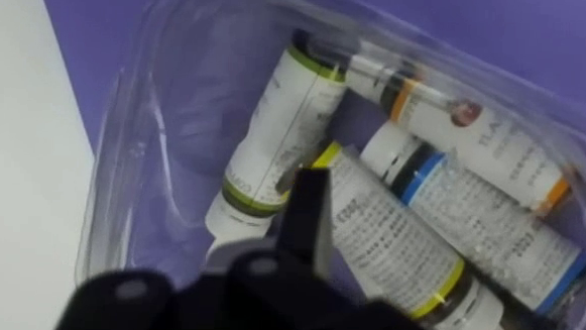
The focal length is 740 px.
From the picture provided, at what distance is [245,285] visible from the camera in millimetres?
114

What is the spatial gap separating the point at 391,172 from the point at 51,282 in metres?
0.205

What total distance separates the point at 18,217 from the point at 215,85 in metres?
0.166

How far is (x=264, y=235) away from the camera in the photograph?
27.2cm

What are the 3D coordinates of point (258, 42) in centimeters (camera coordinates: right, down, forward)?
(-1.1, -4.0, 24.5)

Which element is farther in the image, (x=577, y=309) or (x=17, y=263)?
(x=17, y=263)

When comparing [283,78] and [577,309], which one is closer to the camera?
[577,309]

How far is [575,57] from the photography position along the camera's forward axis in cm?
21.4

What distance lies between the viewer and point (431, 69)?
22.3 centimetres

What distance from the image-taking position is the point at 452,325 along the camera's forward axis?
225 mm

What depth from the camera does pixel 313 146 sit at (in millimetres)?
249

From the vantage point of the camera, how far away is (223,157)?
266mm

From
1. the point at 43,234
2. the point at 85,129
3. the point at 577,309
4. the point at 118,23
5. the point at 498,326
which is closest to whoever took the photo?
the point at 577,309

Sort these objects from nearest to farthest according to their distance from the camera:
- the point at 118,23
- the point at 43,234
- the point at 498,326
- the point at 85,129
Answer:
the point at 498,326 → the point at 118,23 → the point at 85,129 → the point at 43,234

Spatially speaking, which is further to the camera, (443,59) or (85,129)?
(85,129)

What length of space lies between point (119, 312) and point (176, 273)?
184mm

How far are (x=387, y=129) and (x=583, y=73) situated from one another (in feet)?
0.207

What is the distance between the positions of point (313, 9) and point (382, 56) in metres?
0.032

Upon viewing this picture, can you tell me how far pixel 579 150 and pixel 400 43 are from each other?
66 millimetres

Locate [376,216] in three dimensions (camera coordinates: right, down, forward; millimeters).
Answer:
(25, 15, 221)

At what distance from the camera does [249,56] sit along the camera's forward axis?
24.7 centimetres

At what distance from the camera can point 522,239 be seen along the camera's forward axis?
0.715 ft

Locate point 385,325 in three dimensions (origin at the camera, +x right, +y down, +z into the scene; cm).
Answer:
(1.2, 2.0, 9.5)
